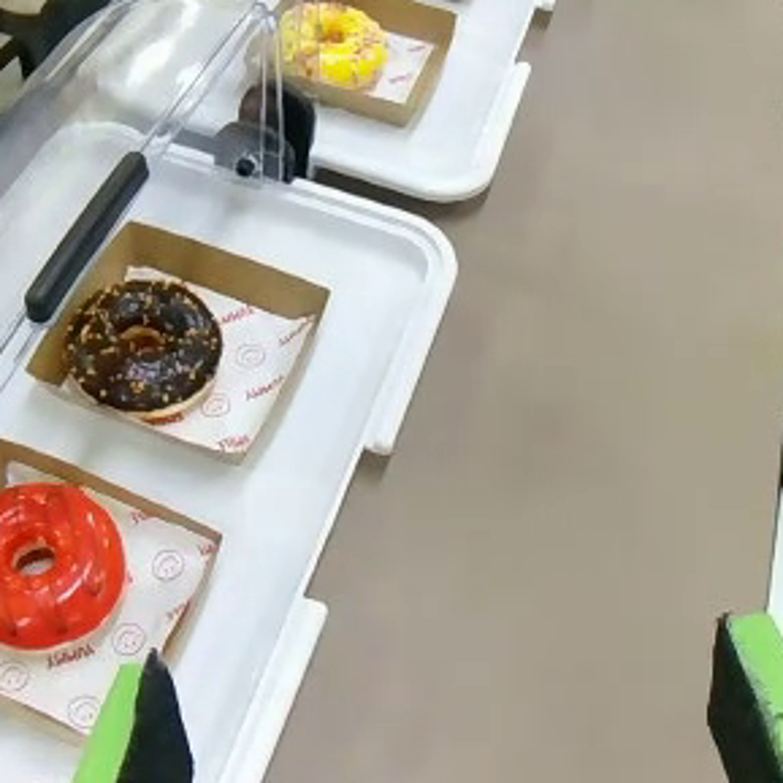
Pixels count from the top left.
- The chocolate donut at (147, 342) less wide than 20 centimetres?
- yes
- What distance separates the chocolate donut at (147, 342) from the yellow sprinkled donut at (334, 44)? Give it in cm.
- Just about 31.6 centimetres.
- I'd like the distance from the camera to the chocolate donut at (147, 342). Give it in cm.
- Looks like 57.1 centimetres.
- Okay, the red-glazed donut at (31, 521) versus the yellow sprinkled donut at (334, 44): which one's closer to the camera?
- The red-glazed donut is the nearer one.
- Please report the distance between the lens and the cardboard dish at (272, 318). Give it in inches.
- 24.1 inches, roughly.
